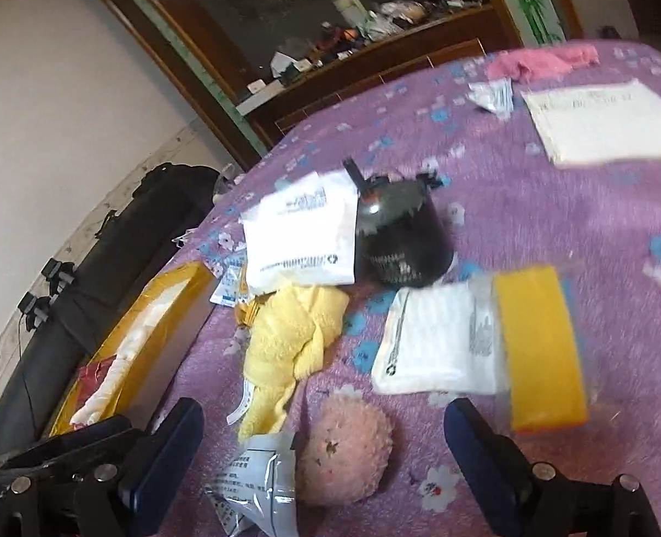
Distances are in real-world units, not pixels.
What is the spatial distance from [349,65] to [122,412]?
1308mm

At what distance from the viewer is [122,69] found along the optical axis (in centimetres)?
140.9

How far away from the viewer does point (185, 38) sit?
1.237 meters

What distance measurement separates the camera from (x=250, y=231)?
0.813 ft

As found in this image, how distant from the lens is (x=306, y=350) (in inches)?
7.86

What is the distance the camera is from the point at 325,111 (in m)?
0.785

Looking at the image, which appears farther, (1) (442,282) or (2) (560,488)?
(1) (442,282)

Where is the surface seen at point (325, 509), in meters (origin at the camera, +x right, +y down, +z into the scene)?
(-0.002, 0.117, 0.133)

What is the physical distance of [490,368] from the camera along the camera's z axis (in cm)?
14.7

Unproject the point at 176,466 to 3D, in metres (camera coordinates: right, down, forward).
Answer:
(-0.045, 0.057, 0.078)

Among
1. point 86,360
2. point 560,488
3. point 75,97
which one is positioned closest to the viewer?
point 560,488

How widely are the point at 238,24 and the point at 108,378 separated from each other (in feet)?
5.574

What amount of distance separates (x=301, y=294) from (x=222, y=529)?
151 mm

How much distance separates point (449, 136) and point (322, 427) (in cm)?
34.0

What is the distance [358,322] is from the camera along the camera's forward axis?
220 millimetres

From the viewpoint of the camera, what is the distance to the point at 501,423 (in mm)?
124

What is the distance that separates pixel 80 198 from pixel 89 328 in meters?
0.677

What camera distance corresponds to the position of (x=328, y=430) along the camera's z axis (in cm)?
14.2

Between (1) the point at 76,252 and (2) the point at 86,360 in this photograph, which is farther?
(1) the point at 76,252

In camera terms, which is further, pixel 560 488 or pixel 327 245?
pixel 327 245

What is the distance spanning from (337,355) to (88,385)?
1.095 feet

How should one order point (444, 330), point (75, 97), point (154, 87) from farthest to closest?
1. point (154, 87)
2. point (75, 97)
3. point (444, 330)

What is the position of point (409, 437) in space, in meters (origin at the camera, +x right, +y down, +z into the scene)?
(0.039, 0.080, 0.144)
